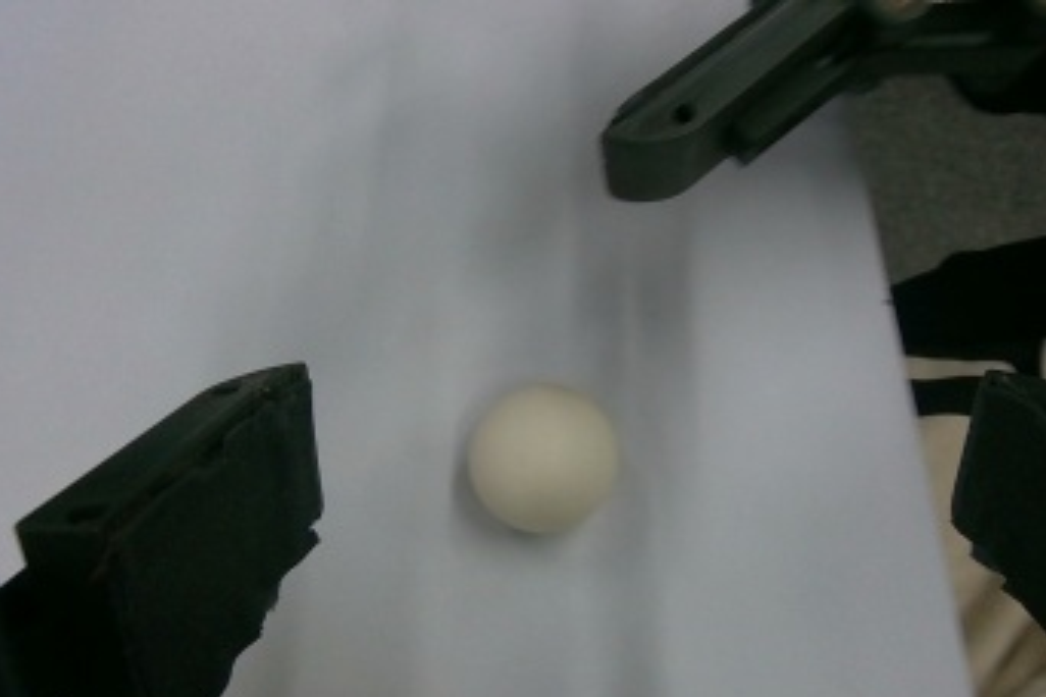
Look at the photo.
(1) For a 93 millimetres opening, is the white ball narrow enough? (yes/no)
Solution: Yes.
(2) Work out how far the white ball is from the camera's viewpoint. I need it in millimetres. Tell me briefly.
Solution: Somewhere near 165 millimetres.
